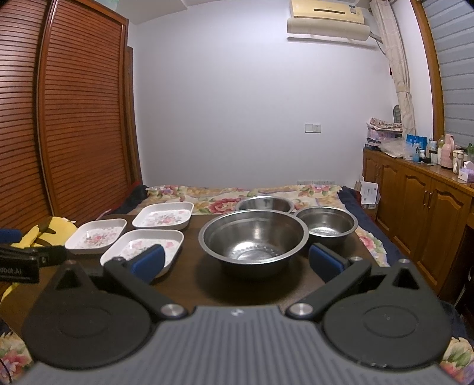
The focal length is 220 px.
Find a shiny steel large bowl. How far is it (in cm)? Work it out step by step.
Pixel: (262, 202)
Edge pixels: (238, 202), (293, 204)
Apparent size = sqrt((293 - 238)**2 + (204 - 202)**2) = 55 px
Physical size ~ 13.1 cm
Distance from the camera = focal length * physical size / apparent size = 220 * 13.1 / 55 = 52.4 cm
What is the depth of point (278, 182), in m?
2.29
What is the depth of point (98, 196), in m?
1.11
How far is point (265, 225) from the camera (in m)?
0.41
